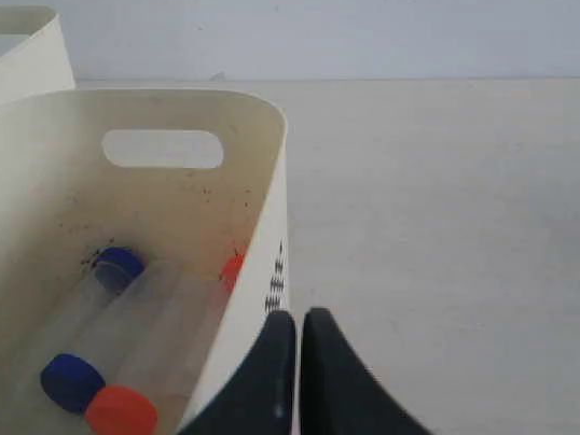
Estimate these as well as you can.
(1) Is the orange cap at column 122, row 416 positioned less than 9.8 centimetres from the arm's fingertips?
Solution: nope
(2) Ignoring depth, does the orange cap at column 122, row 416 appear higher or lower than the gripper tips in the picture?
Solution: lower
